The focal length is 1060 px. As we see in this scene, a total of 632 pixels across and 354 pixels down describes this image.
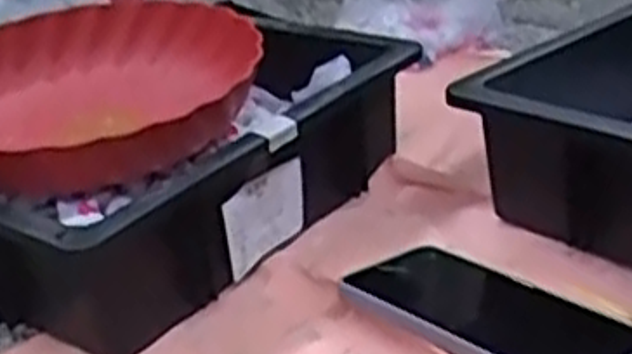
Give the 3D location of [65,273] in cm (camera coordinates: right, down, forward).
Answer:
(-13.1, 5.0, 56.0)

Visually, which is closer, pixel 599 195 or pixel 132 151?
pixel 599 195

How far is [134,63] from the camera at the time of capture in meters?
0.828

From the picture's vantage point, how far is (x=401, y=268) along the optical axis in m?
0.624

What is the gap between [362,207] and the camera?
2.337ft

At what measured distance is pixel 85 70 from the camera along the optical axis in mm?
824

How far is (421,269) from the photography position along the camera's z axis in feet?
2.033

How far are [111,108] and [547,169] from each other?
33.1cm

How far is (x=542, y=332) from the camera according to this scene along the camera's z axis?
0.533 meters

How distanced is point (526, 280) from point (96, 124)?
333mm

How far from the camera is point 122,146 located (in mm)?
631

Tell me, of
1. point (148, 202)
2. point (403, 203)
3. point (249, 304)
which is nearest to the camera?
point (148, 202)

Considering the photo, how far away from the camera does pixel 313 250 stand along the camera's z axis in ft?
2.153

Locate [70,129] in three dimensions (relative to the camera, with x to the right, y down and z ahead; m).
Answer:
(-0.174, -0.034, 0.761)

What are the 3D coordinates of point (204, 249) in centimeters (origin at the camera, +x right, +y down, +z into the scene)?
(-6.4, 4.1, 61.3)

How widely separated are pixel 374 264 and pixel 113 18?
12.88 inches

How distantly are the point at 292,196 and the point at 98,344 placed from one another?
0.502 ft

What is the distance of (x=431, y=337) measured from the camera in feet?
1.788

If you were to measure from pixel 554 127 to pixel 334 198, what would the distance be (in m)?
0.179

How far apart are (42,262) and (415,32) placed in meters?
0.495

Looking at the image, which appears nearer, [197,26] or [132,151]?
[132,151]

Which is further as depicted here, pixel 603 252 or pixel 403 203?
pixel 403 203

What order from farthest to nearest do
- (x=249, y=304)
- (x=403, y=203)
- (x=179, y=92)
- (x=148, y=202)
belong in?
(x=179, y=92)
(x=403, y=203)
(x=249, y=304)
(x=148, y=202)
